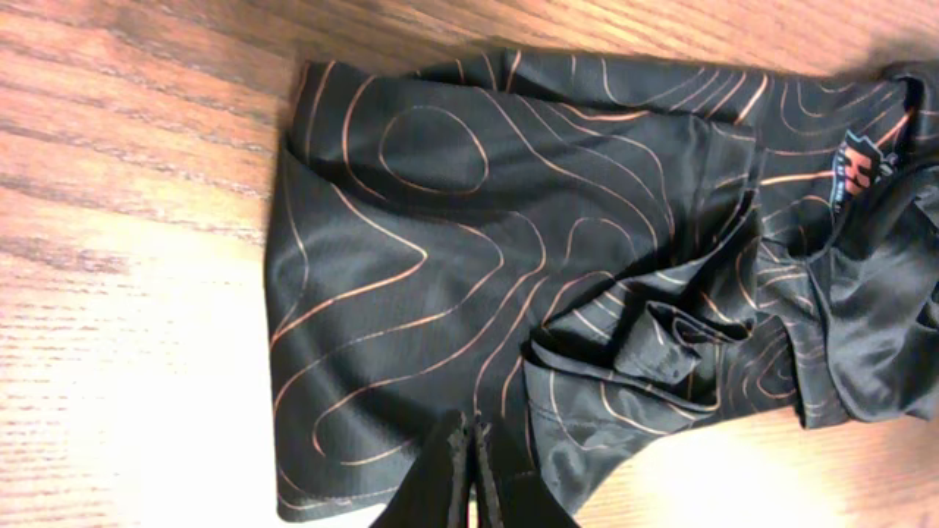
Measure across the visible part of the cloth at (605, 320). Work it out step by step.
Actual size ≈ 19.6 cm
Opposite edges: (598, 56), (610, 471)
Size in pixels = sqrt((610 - 598)^2 + (471 - 56)^2) = 415 px
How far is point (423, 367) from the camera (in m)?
0.190
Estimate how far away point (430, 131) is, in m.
0.169
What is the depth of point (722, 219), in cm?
22.1
